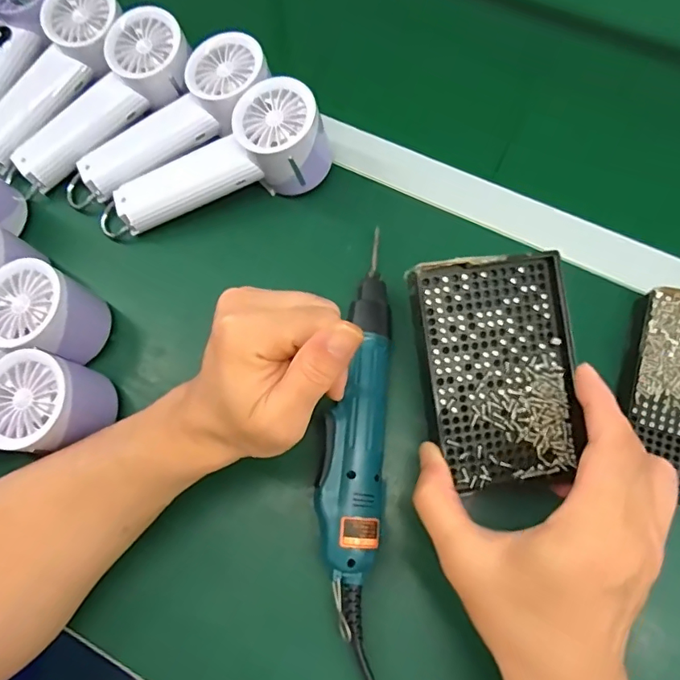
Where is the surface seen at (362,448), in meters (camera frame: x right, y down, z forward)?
(0.015, 0.071, 0.338)

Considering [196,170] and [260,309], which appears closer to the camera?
[260,309]

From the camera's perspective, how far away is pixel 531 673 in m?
0.244

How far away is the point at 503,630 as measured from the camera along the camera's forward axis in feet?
0.826

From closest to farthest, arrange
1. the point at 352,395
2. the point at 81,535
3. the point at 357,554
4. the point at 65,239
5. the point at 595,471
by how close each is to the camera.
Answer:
the point at 595,471
the point at 81,535
the point at 357,554
the point at 352,395
the point at 65,239

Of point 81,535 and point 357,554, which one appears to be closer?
point 81,535

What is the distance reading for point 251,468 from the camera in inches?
14.23

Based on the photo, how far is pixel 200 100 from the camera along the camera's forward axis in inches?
15.93

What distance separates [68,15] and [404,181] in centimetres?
30.9

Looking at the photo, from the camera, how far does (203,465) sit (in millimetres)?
301

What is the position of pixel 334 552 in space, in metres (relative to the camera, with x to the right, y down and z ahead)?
(-0.003, 0.129, 0.316)

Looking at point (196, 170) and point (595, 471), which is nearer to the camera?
point (595, 471)

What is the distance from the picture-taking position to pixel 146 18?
1.365 ft

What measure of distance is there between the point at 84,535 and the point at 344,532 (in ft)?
0.483

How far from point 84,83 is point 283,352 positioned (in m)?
0.348

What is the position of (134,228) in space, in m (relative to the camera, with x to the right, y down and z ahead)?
(-0.165, -0.089, 0.416)

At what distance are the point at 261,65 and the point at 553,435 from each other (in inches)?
13.28

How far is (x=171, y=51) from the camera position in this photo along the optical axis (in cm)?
40.9

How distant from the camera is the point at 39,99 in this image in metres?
0.438

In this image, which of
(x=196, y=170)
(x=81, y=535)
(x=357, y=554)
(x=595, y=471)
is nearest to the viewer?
(x=595, y=471)

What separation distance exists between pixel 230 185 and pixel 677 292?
0.336 meters

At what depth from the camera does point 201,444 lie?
0.955ft

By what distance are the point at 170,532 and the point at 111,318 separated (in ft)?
0.544
